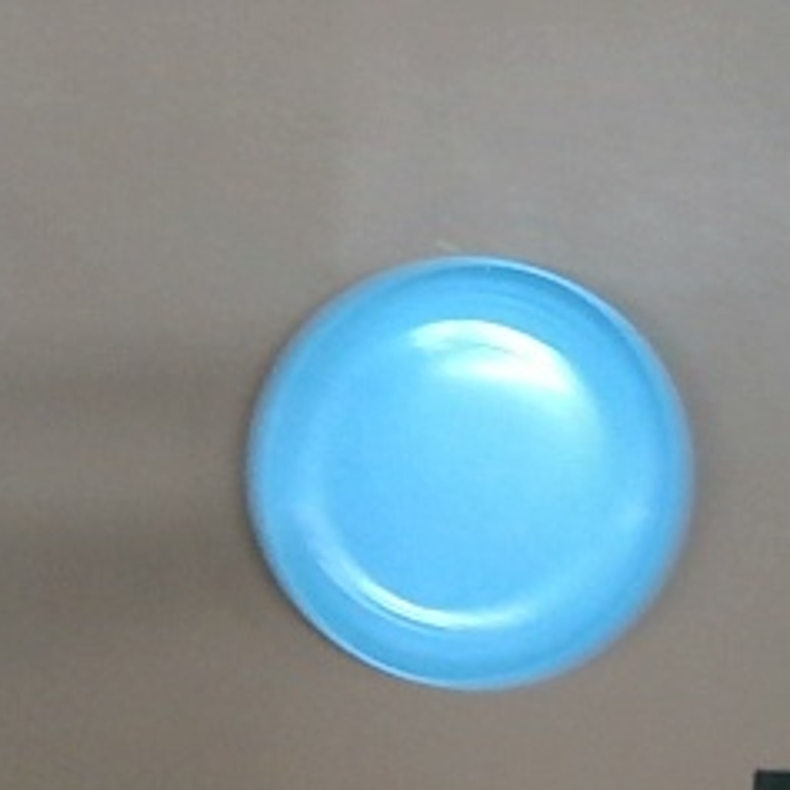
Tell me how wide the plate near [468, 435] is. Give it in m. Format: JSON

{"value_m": 0.202}

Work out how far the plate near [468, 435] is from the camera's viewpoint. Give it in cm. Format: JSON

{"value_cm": 60.1}

